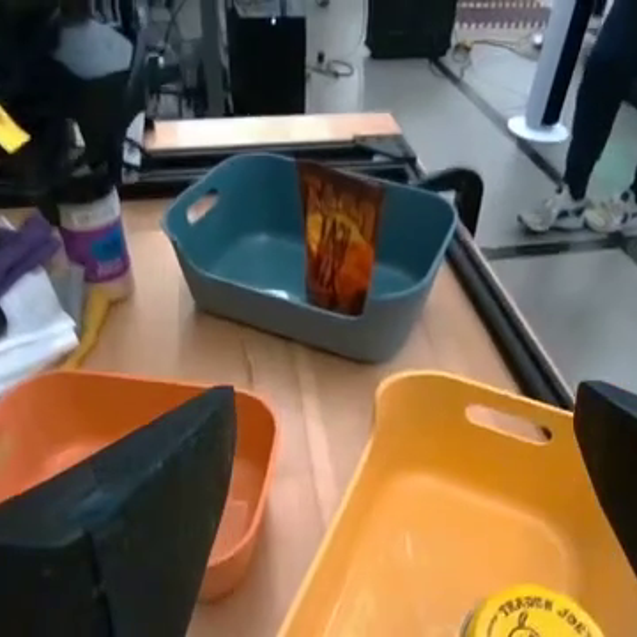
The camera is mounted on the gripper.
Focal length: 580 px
How far laterally do the gripper fingers have to travel to be aligned with the yellow lid?
5.1 cm to the right or so.
The yellow lid: how far in front of the fingers, along the direction the hand points?
The yellow lid: 5.3 cm.
To aim straight at the yellow lid, how far up or down in the tool frame should the gripper travel?
The yellow lid is 10.6 cm down.
